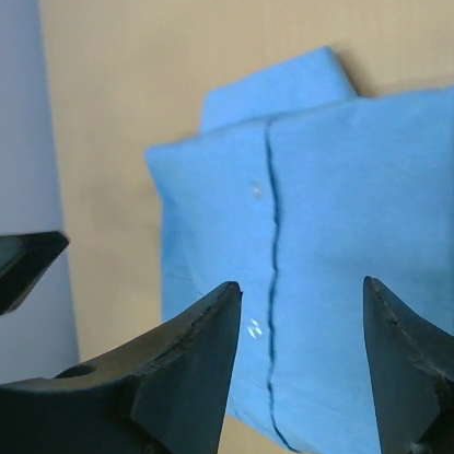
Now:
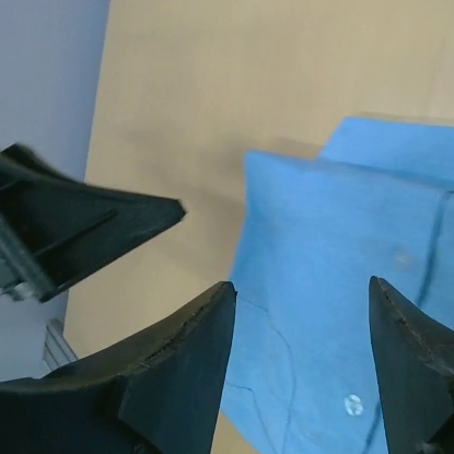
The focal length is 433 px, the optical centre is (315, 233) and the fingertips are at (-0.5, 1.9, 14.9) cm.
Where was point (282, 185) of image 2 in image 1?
[174, 166]
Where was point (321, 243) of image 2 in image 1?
[208, 204]
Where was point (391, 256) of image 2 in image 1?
[249, 191]
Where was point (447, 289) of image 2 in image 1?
[293, 200]
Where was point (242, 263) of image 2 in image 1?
[169, 248]
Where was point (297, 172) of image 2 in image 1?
[180, 150]
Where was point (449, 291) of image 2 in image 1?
[292, 201]
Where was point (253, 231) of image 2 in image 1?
[170, 217]
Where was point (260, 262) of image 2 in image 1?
[180, 241]
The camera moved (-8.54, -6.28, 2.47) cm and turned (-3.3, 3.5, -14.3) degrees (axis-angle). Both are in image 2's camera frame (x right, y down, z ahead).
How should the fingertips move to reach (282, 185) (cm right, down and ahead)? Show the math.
Same point in image 1: (174, 166)
Lens distortion: small
With the camera's turn undone = (174, 166) rotated by (3.3, -3.5, 14.3) degrees = (167, 101)
Disparity in x = 167 - 282 = -115 px
Pixels from centre = 167 - 315 = -148 px
Depth = (focal length * move right - pixels from centre * move ahead) / disparity = (433 * (-8.54) - (-148) * 2.47) / (-115) = (-3697.82 - (-365.56)) / (-115) = -3332.26 / (-115) = 29.0 cm
Right of the camera = (x - centre x) * depth / focal length = (282 - 315) * 29.0 / 433 = -2.2 cm
Down from the camera = (y - centre y) * depth / focal length = (185 - 233) * 29.0 / 433 = -3.2 cm
Offset = (right, down, depth) - fingertips = (-2.2, -3.2, 29.0) - (-0.5, 1.9, 14.9) = (-1.7, -5.1, 14.1) cm
Is that point where the fingertips would close? no
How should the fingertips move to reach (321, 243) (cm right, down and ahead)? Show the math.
Same point in image 1: (208, 204)
Lens distortion: small
With the camera's turn undone = (208, 204) rotated by (3.3, -3.5, 14.3) degrees = (193, 149)
Disparity in x = 193 - 321 = -128 px
Pixels from centre = 193 - 315 = -122 px
Depth = (focal length * move right - pixels from centre * move ahead) / disparity = (433 * (-8.54) - (-122) * 2.47) / (-128) = (-3697.82 - (-301.34)) / (-128) = -3396.48 / (-128) = 26.5 cm
Right of the camera = (x - centre x) * depth / focal length = (321 - 315) * 26.5 / 433 = 0.4 cm
Down from the camera = (y - centre y) * depth / focal length = (243 - 233) * 26.5 / 433 = 0.6 cm
Offset = (right, down, depth) - fingertips = (0.4, 0.6, 26.5) - (-0.5, 1.9, 14.9) = (0.9, -1.3, 11.6) cm
Is that point where the fingertips would close? no
